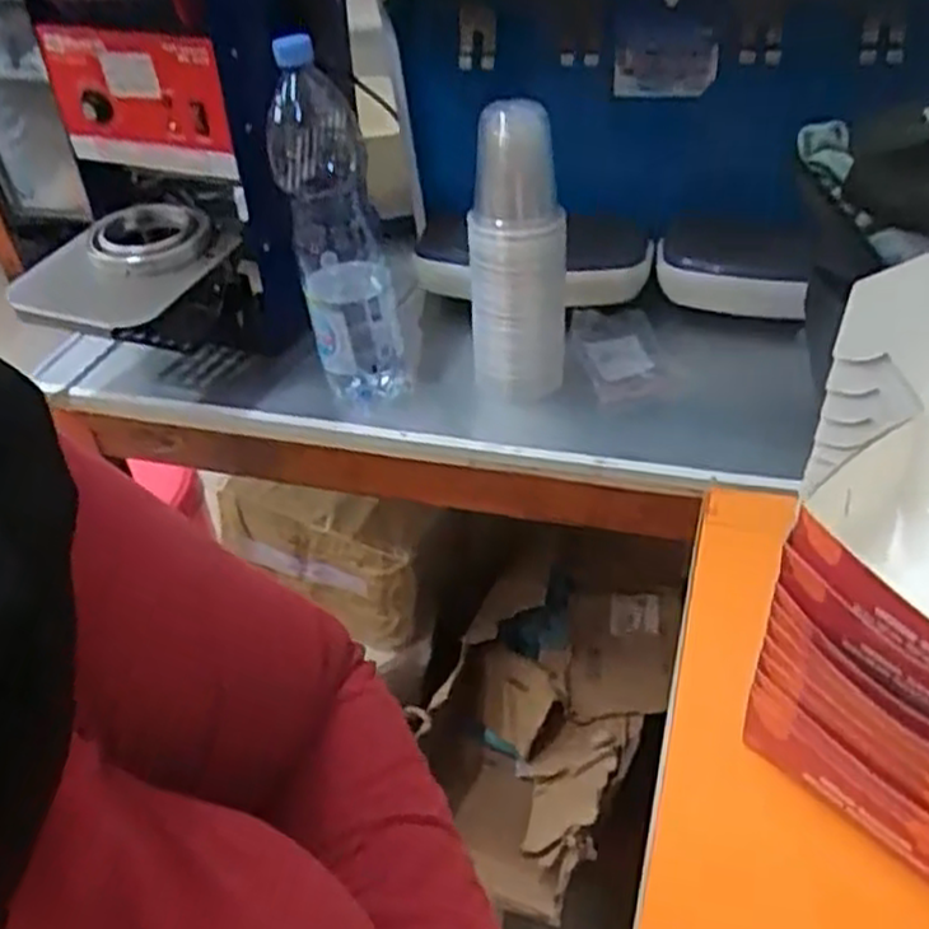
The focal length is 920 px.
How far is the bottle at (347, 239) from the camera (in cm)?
87.2
